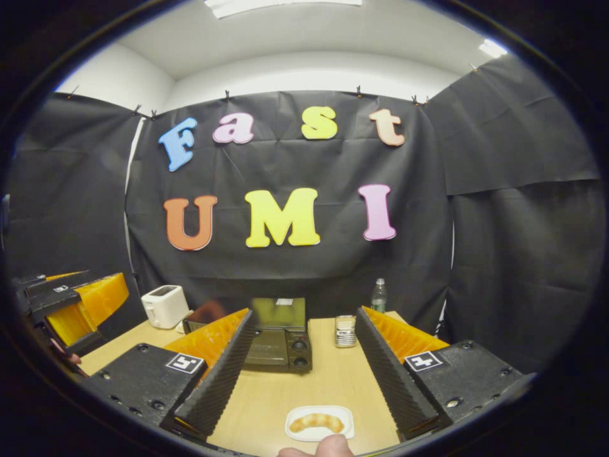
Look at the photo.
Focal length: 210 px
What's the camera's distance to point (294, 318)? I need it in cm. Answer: 49.7 centimeters
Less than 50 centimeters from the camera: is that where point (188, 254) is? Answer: nope
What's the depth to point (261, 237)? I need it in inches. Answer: 37.8 inches
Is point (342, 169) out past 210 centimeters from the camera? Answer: nope
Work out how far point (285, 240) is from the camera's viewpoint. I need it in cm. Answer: 96.6 centimeters
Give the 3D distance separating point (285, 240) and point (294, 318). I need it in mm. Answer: 518 millimeters
